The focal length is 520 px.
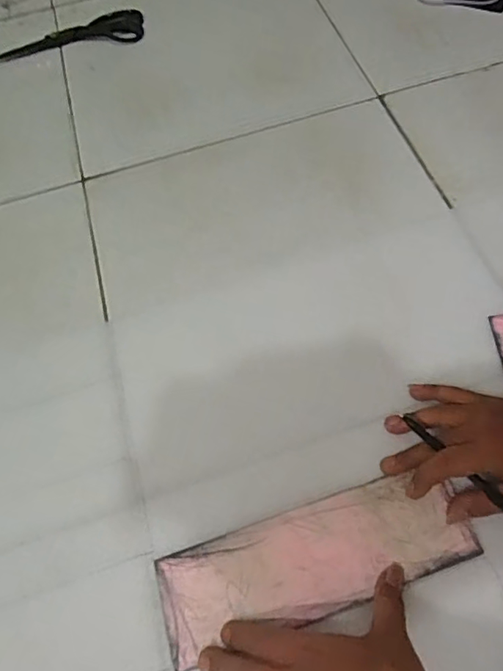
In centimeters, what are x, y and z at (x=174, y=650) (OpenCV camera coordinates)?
(-5.7, 23.6, 42.5)

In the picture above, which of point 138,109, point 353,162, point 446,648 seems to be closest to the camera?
point 446,648

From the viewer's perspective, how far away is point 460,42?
2.211 ft

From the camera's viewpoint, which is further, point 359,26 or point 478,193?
point 359,26

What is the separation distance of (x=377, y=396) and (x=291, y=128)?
1.176 ft

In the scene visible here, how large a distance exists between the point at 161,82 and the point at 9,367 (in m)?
0.42

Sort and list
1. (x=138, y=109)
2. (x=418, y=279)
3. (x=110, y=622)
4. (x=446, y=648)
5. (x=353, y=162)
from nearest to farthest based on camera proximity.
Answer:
(x=446, y=648)
(x=110, y=622)
(x=418, y=279)
(x=353, y=162)
(x=138, y=109)

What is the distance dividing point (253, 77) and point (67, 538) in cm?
57.6

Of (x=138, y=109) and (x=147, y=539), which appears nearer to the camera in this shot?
(x=147, y=539)

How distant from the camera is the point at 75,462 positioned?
494 mm

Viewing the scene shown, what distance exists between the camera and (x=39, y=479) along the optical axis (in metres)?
0.49

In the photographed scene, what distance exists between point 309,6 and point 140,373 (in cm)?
59.2

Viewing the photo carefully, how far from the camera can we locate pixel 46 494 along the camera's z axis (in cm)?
48.5

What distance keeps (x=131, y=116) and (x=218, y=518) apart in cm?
51.8

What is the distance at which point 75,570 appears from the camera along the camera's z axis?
1.487 feet

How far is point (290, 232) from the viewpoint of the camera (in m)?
0.57

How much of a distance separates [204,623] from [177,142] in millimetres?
527

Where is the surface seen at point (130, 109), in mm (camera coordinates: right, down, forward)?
(-161, -305, 694)

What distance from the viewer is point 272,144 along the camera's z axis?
63.4 centimetres

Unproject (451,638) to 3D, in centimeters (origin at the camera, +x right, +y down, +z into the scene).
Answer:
(14.9, 22.2, 39.9)

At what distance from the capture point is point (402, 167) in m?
0.60

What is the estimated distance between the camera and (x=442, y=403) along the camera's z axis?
45.8 centimetres

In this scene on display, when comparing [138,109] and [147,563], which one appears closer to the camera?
[147,563]
